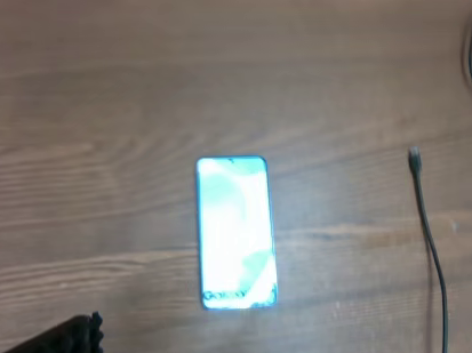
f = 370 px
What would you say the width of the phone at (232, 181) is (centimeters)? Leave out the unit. 7.5
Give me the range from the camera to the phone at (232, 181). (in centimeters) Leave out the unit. 39.2
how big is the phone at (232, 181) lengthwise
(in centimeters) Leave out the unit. 15.6
